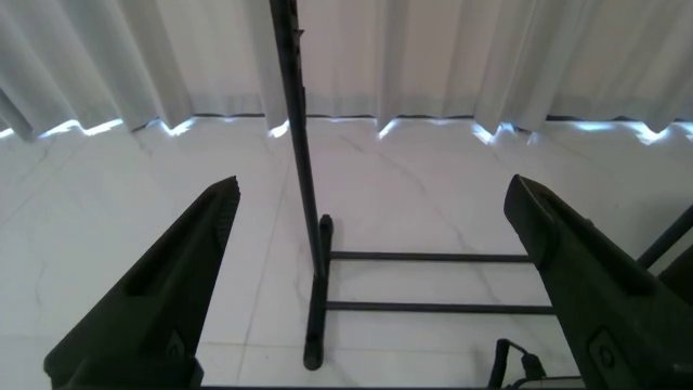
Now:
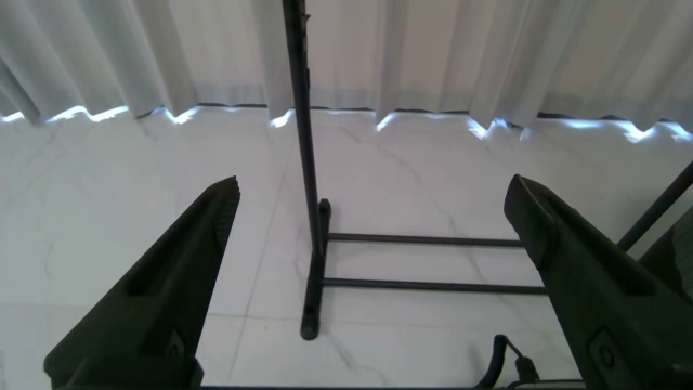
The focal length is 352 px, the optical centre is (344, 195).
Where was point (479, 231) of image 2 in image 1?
[488, 245]
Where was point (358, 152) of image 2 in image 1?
[360, 162]
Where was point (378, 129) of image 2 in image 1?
[380, 137]
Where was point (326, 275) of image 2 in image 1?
[329, 298]
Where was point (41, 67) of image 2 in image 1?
[31, 82]
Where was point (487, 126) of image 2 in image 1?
[494, 131]
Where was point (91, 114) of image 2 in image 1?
[85, 128]
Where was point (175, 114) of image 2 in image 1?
[171, 126]
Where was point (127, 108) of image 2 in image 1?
[121, 121]
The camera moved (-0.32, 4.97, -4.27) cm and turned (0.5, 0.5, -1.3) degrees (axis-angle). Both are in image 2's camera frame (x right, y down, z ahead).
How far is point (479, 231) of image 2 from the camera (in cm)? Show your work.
Same point in image 1: (488, 245)
Lens distortion: small
With the camera's turn undone = (488, 245) rotated by (-0.5, -0.5, 1.3) degrees = (483, 251)
Parallax in y = 251 − 231 = 20 px
Pixels from centre = 251 − 195 = 56 px
Depth = (focal length × move down − pixels from centre × move ahead) ÷ parallax = (352 × 4.97 − 56 × (-4.27)) ÷ 20 = (1749.44 − (-239.12)) ÷ 20 = 1988.56 ÷ 20 = 99.4 cm
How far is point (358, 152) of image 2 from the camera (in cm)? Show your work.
Same point in image 1: (360, 162)
Lens distortion: small
With the camera's turn undone = (360, 162) rotated by (-0.5, -0.5, 1.3) degrees = (358, 165)
Parallax in y = 165 − 152 = 13 px
Pixels from centre = 165 − 195 = -30 px
Depth = (focal length × move down − pixels from centre × move ahead) ÷ parallax = (352 × 4.97 − (-30) × (-4.27)) ÷ 13 = (1749.44 − 128.1) ÷ 13 = 1621.34 ÷ 13 = 124.7 cm
